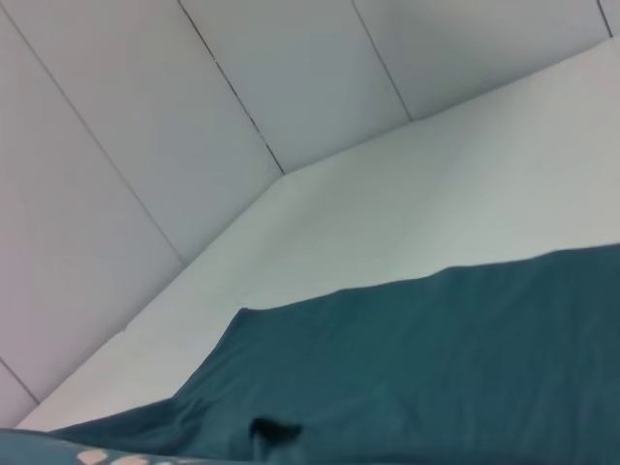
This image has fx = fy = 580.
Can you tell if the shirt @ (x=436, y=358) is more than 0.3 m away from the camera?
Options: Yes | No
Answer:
Yes
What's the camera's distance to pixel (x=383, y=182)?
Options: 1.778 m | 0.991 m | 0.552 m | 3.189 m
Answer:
0.991 m
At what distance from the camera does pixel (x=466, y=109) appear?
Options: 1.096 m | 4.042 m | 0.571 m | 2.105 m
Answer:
1.096 m
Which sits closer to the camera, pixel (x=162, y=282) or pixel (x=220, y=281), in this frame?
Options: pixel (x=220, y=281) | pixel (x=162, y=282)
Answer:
pixel (x=220, y=281)
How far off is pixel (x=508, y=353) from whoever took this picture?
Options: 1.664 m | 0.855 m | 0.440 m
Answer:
0.440 m
